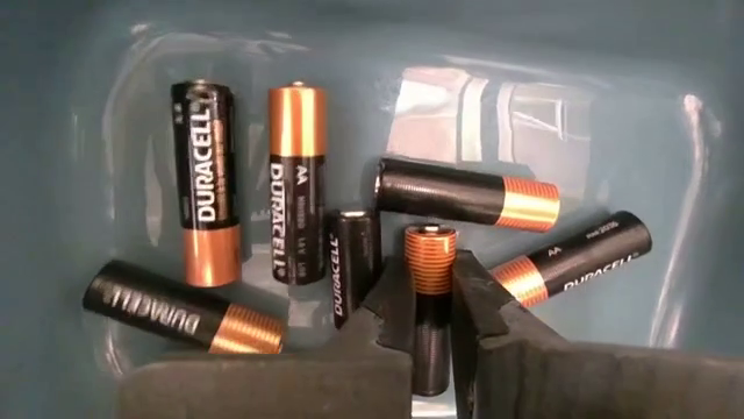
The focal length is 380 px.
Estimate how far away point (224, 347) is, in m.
0.085
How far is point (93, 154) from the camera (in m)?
0.084
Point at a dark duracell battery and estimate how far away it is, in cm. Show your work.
Location: (556, 268)
Edge pixels: (564, 239), (583, 282)
Size in pixels = sqrt((583 - 564)^2 + (282 - 239)^2) = 47 px
Physical size ≈ 1.2 cm
Depth = focal length * physical size / size in pixels = 380 * 1.2 / 47 = 9.7 cm
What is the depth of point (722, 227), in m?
0.101
